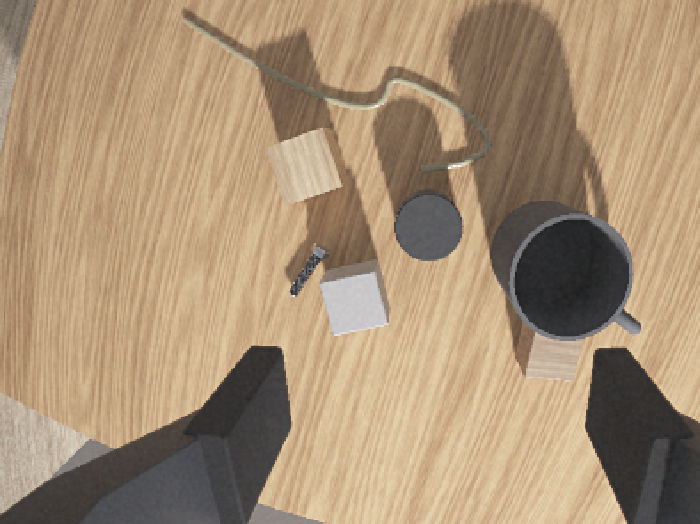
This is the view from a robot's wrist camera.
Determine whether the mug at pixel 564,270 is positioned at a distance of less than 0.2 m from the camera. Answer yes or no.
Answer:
no
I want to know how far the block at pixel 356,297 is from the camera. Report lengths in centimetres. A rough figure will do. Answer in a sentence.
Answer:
The depth of the block at pixel 356,297 is 35 cm.
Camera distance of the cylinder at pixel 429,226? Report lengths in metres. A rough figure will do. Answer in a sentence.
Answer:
The range from the camera to the cylinder at pixel 429,226 is 0.34 m.
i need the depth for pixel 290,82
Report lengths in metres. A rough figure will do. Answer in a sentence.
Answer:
The distance between the lens and pixel 290,82 is 0.36 m.
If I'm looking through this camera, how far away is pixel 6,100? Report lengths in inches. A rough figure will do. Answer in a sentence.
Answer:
The range from the camera to pixel 6,100 is 46 in.
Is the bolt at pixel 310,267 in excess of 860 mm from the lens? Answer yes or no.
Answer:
no
